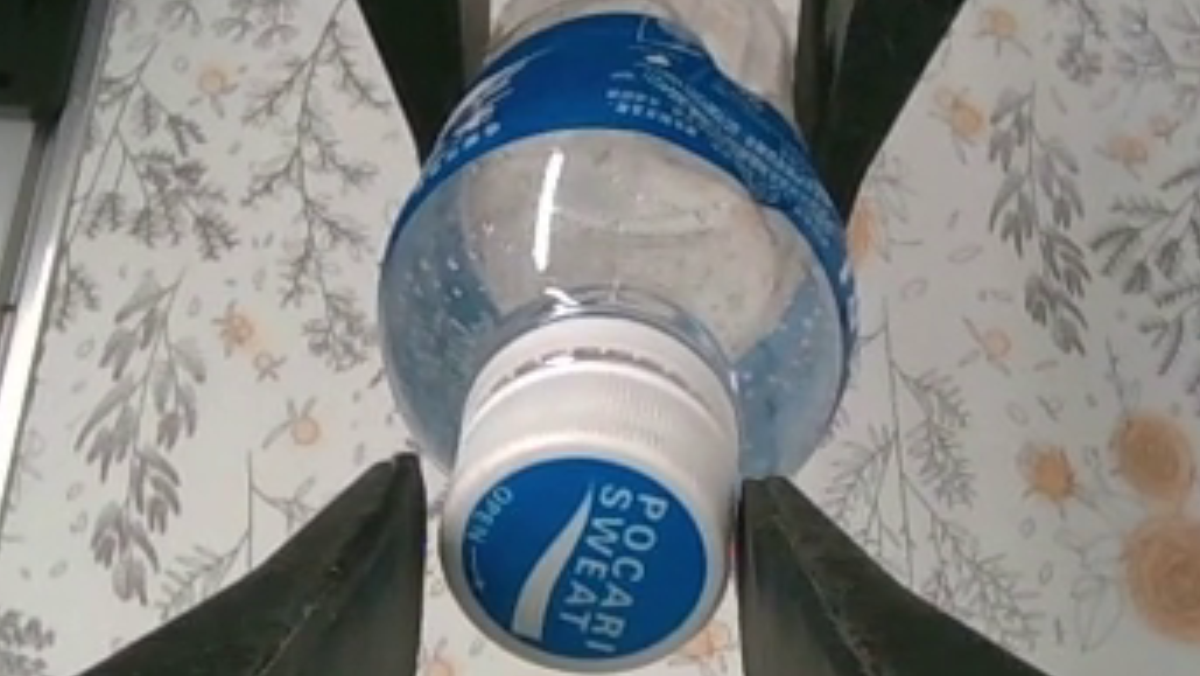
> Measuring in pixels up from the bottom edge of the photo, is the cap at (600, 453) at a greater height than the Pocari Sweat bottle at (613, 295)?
no
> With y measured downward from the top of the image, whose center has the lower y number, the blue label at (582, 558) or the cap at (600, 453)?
the cap
